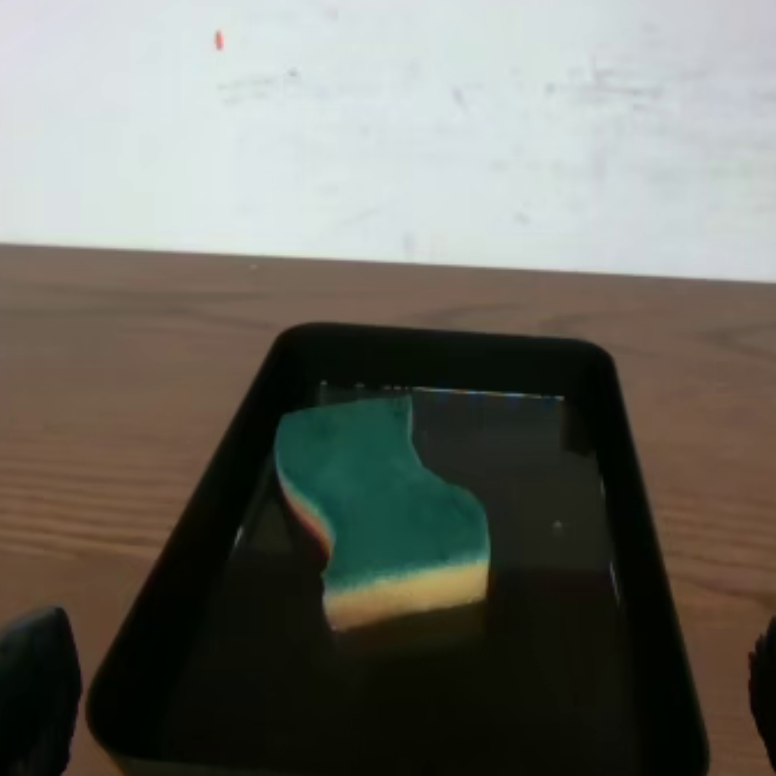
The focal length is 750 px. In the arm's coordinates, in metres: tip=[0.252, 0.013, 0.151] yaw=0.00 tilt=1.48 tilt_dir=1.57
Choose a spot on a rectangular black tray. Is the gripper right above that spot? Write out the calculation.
Rectangular black tray: pixel (533, 703)
Going straight down, the gripper lands: below the picture
Gap right in the picture ≈ 0.046 m
Gap up in the picture ≈ 0.108 m
Picture right, in the arm's axes = (cos(yaw), sin(yaw)) = (cos(0.00), sin(0.00)) = (1.000, 0.000)
Picture up, in the arm's axes = (-sin(yaw), cos(yaw)) = (0.000, 1.000)
Move = gap right × picture right + gap up × picture up = 0.046 × (1.000, 0.000) + 0.108 × (0.000, 1.000) = (0.046, 0.108) m
Goal = tip + move = (0.252, 0.013) + (0.046, 0.108) = (0.298, 0.121) m
Length of the move = √(0.046² + 0.108²) = 0.117 m
Lined up (within 0.02 m)? 0.117 ≥ 0.02, so no
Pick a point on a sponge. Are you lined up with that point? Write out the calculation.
Sponge: pixel (399, 523)
Going straight down, the gripper lands: below the picture
Gap right in the picture ≈ -0.005 m
Gap up in the picture ≈ 0.170 m
Picture right, in the arm's axes = (cos(yaw), sin(yaw)) = (cos(0.00), sin(0.00)) = (1.000, 0.000)
Picture up, in the arm's axes = (-sin(yaw), cos(yaw)) = (0.000, 1.000)
Move = gap right × picture right + gap up × picture up = -0.005 × (1.000, 0.000) + 0.170 × (0.000, 1.000) = (-0.005, 0.170) m
Goal = tip + move = (0.252, 0.013) + (-0.005, 0.170) = (0.247, 0.183) m
Length of the move = √((-0.005)² + 0.170²) = 0.170 m
Lined up (within 0.02 m)? 0.170 ≥ 0.02, so no
